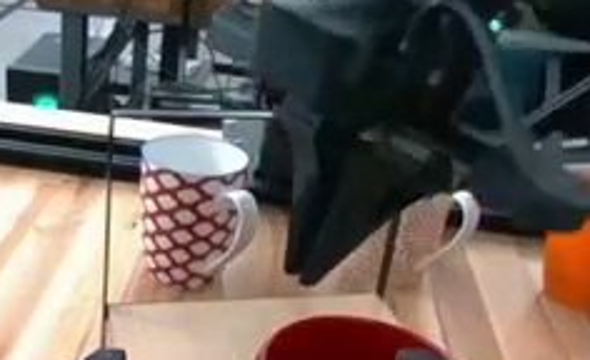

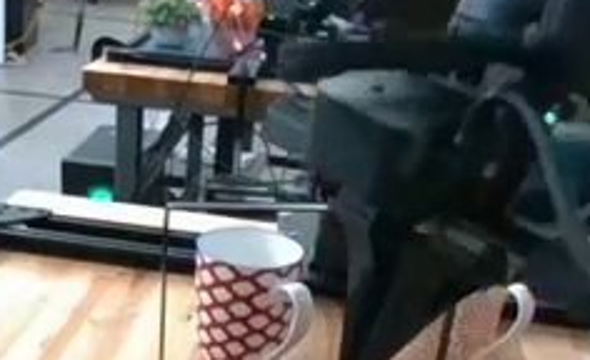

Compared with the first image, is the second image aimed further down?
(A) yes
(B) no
(B)
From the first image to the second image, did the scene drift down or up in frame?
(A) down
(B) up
(A)
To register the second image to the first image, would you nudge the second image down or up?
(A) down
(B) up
(B)
